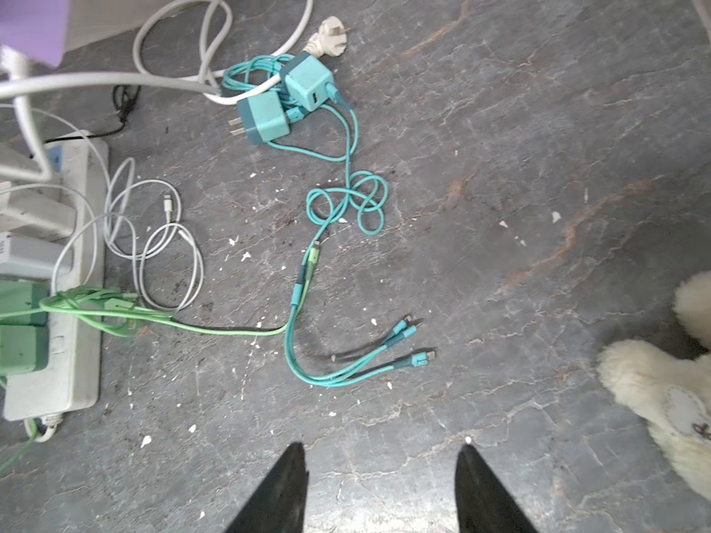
How much further along its pointing direction must the tool tip go to reach the level of the plug at (328, 41), in m? Use a full sentence.
In the gripper's forward direction, the gap from the tips to the plug at (328, 41) measures 0.387m.
How much further along its pointing direction must the tool tip go to reach the level of the white power strip, in m? Use a full sentence.
In the gripper's forward direction, the gap from the tips to the white power strip measures 0.172m.
Lining up with the plug at (328, 41) — what's the left/right and up/down move for the gripper, in m? Use a full sentence.
Pointing the fingers straight at the plug at (328, 41) calls for a shift of 0.058m to the left and 0.156m up.
The white power strip: left or right of the hand? Use a full sentence.
Measured against the claw, the white power strip lies left.
